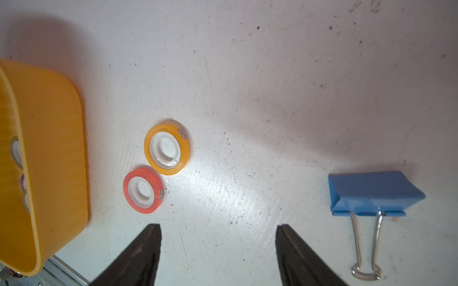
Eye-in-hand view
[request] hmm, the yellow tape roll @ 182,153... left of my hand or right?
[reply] Left, as far as I can tell.
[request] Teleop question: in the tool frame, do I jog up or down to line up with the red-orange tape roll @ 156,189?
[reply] For pointing at the red-orange tape roll @ 156,189, the required vertical shift in the gripper's frame is down.
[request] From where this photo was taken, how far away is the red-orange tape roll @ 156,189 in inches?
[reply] The camera is 7.5 inches from the red-orange tape roll @ 156,189.
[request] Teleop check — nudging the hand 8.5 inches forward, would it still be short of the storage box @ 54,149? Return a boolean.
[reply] false
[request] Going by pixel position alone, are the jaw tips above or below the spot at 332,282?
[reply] The jaw tips appear above the spot at 332,282 in the image.
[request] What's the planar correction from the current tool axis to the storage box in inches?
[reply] That's 7.5 inches to the left and 0.1 inches up.
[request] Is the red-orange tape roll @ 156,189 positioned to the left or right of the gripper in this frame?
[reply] Looks like left.
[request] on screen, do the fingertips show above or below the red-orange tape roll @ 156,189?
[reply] The fingertips appear below the red-orange tape roll @ 156,189 in the image.
